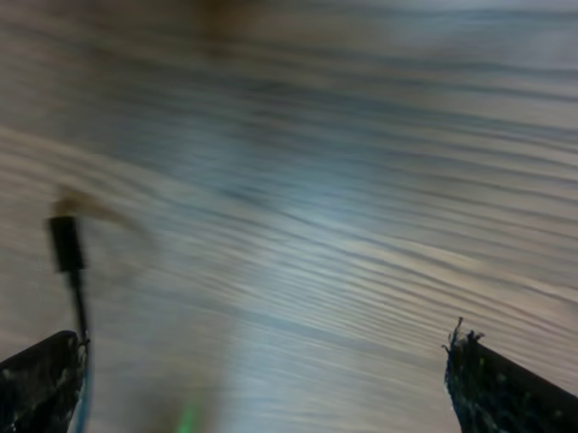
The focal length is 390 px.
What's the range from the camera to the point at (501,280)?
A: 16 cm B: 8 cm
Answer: A
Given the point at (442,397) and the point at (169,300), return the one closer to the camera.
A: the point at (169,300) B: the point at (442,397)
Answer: A
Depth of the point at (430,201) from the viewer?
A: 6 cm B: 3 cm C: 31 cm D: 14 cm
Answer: D
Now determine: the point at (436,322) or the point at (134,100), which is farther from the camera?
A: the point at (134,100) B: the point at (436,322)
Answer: B
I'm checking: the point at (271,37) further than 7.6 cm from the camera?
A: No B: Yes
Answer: B
